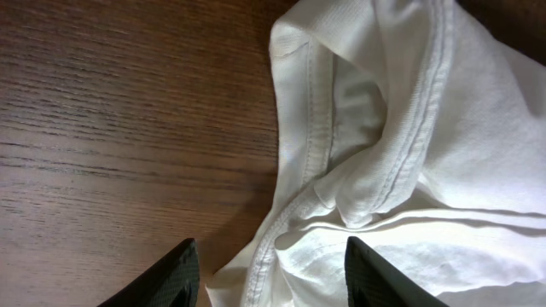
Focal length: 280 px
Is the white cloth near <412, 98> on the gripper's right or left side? Right, as far as I can tell.
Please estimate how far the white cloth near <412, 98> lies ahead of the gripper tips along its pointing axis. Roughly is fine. Still 1 centimeter.
